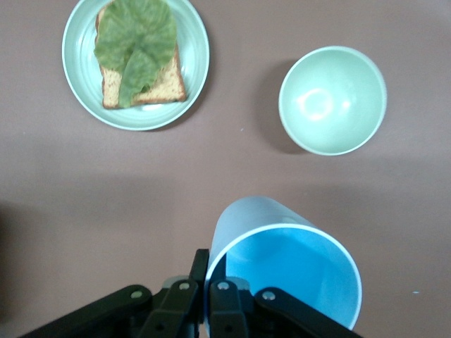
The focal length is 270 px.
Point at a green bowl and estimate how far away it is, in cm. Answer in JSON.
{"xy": [332, 96], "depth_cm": 38.4}
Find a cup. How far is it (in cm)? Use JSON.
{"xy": [275, 249], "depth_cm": 21.2}
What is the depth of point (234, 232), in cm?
13.7
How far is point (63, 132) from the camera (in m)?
0.402
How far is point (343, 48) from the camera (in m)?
0.338
